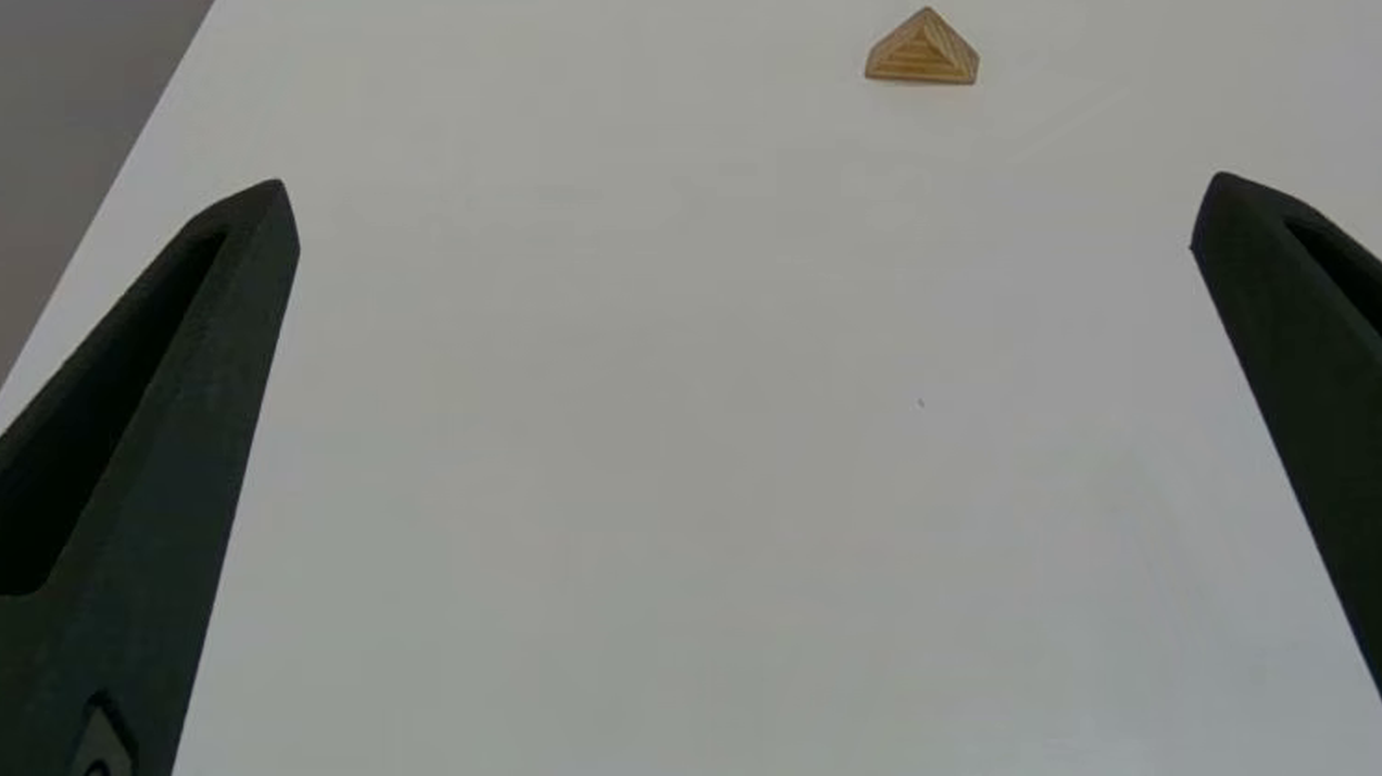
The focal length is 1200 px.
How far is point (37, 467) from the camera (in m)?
0.085
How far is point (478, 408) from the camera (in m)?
0.398
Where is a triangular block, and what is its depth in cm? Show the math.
Location: (923, 45)
Edges: (874, 43), (972, 49)
Span in pixels = sqrt((972 - 874)^2 + (49 - 43)^2) = 98 px
Real span: about 4.2 cm
Depth = focal length * real span / span in pixels = 1200 * 4.2 / 98 = 51.4 cm
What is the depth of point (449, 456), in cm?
38.4
